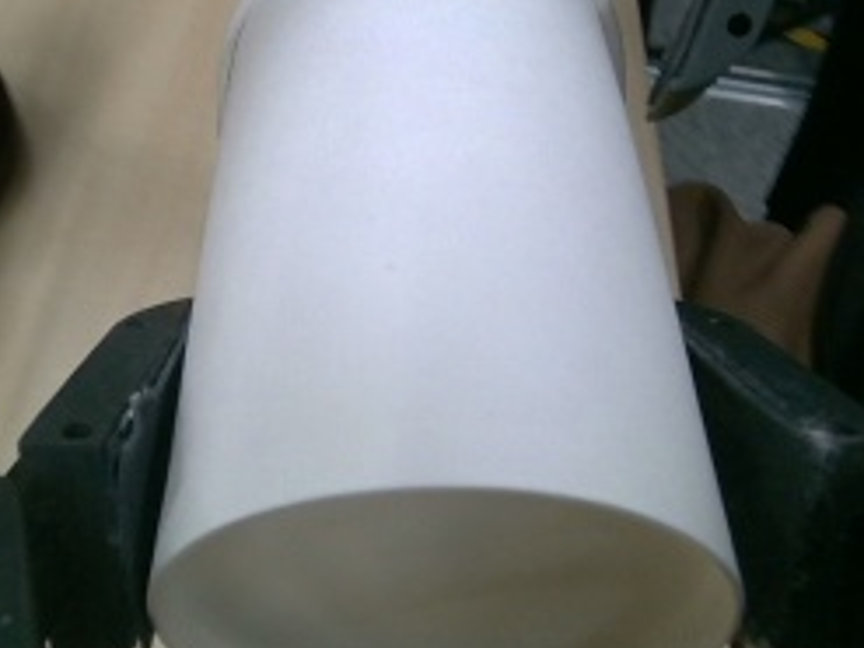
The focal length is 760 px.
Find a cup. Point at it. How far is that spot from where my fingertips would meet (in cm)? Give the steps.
Where the fingertips would meet: pixel (415, 355), depth ≈ 11.4 cm
Cup: pixel (442, 320), depth ≈ 6.0 cm
Forward = object depth - fingertip depth = 6.0 - 11.4 = -5.4 cm
Right of the fingertips ≈ -0.2 cm
Down from the fingertips ≈ -0.6 cm
Straight-line distance = √(forward² + right² + down²) = √((-5.4)² + (-0.2)² + (-0.6)²) = 5.4 cm
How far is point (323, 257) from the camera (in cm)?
6.6
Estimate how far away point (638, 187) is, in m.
0.08
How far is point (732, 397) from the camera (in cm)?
7.1
